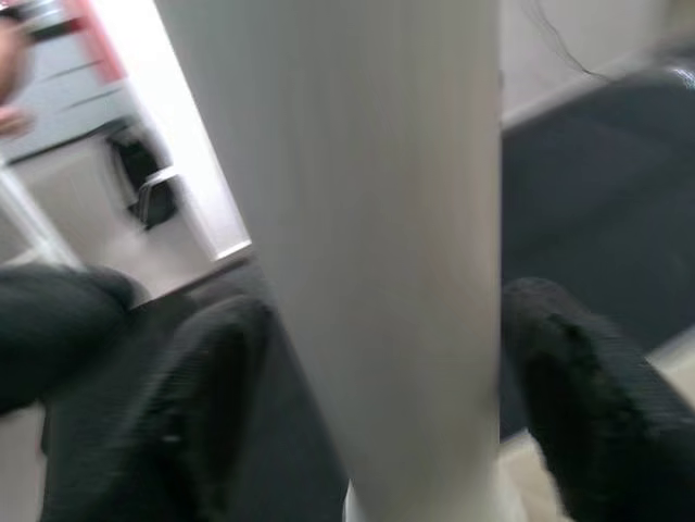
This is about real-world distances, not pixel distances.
Please determine how far apart pixel [591, 377] and pixel [437, 210] are.
0.032 meters
From the camera, how far is pixel [191, 374]?
0.068 meters
Pixel [314, 290] is how far from pixel [261, 163]?
0.022 meters
What's the straight distance from pixel [589, 353] over to pixel [522, 385]?
0.016 meters
Find the depth of pixel [522, 385].
0.079 meters
